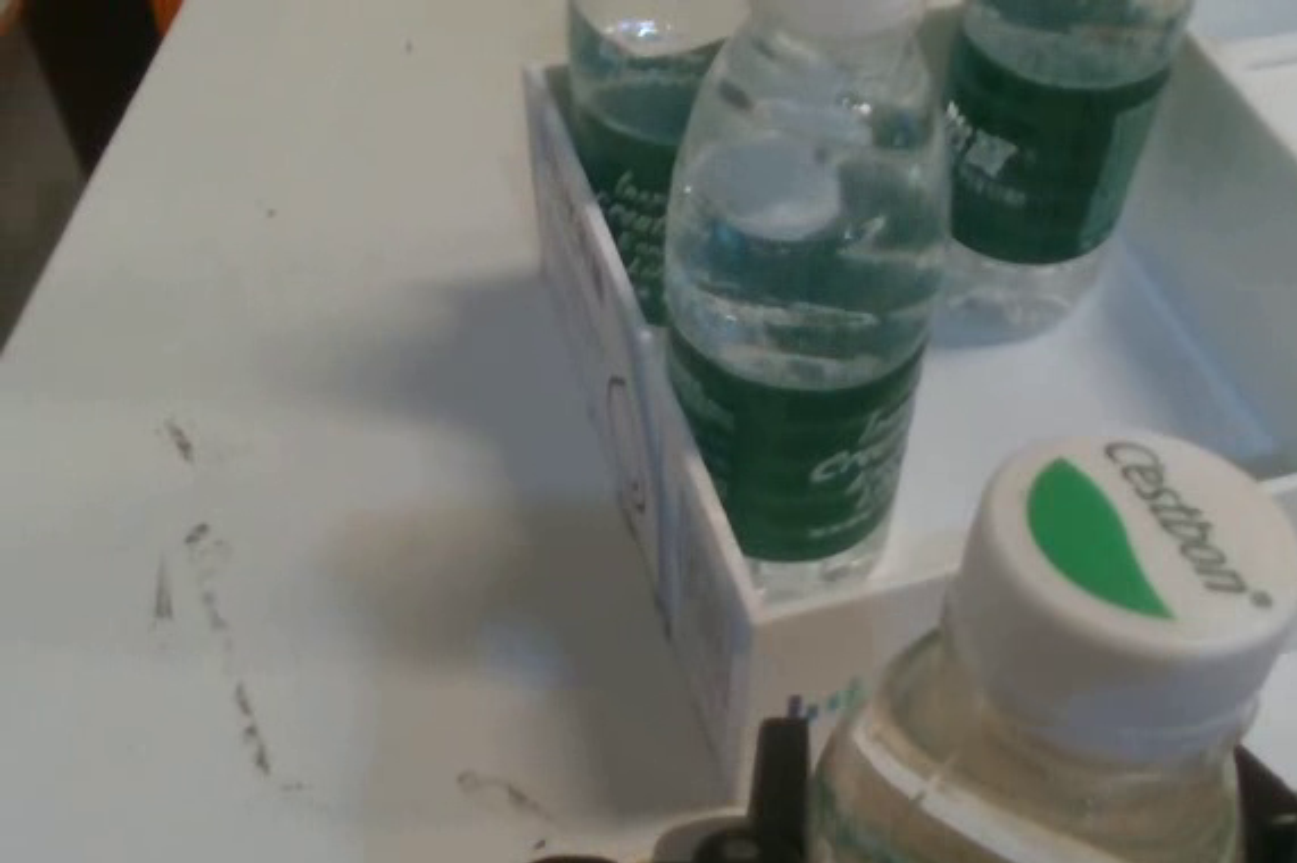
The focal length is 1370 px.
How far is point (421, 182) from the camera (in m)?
0.474
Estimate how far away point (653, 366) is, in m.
0.316
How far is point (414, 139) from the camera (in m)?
0.488
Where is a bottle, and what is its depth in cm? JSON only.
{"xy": [809, 191], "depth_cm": 25.8}
